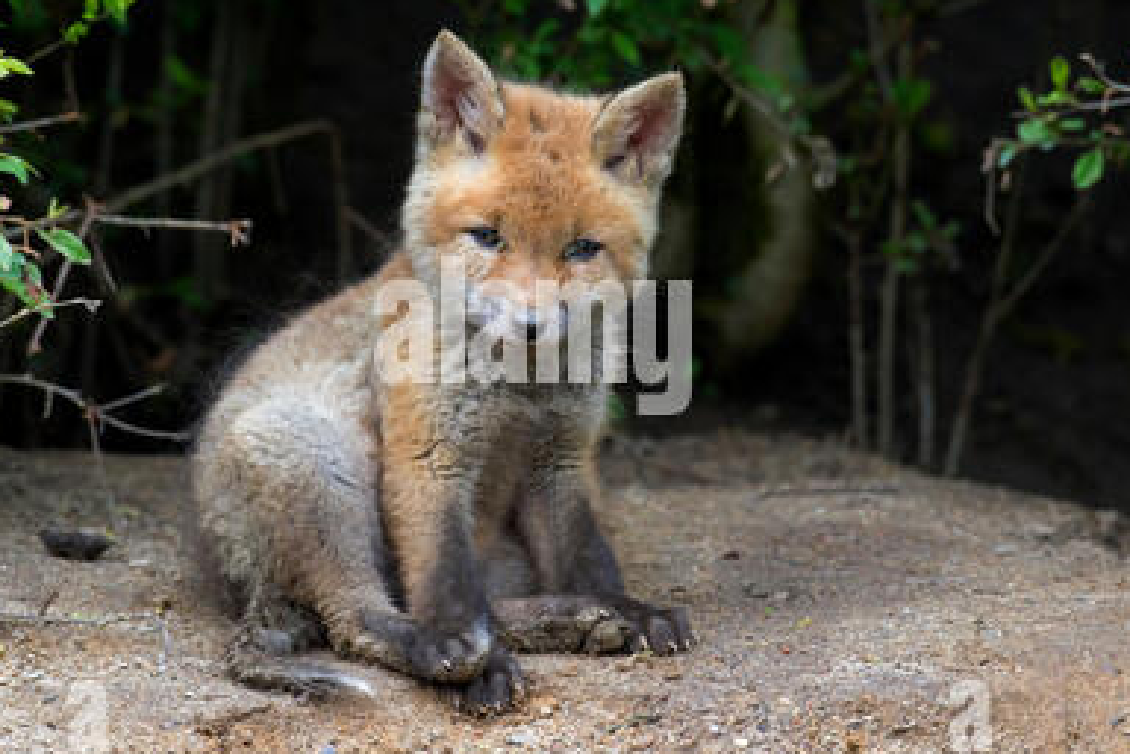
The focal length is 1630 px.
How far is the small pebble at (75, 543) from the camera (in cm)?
496.9
